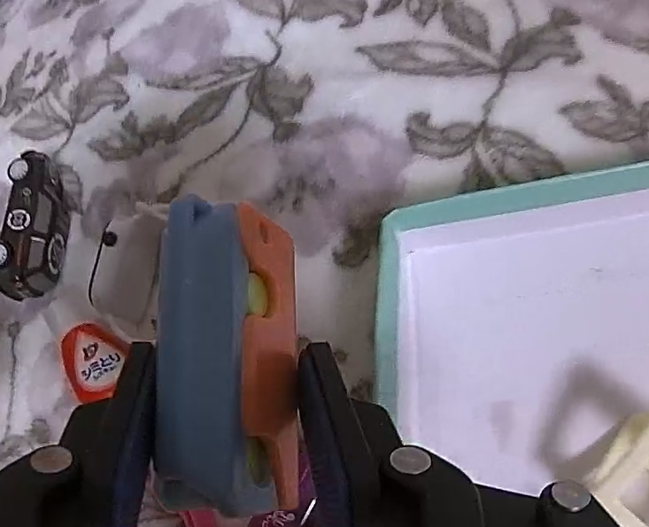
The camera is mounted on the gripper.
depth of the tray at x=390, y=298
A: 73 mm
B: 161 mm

B

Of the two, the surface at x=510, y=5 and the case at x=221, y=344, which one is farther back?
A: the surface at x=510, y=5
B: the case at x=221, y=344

A

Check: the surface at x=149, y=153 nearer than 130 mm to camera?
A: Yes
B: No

B

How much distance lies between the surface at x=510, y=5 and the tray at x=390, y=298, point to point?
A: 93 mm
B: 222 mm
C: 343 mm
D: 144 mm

D

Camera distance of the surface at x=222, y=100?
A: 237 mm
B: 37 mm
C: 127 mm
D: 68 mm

A

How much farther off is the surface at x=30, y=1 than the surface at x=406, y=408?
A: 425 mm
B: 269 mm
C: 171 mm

C

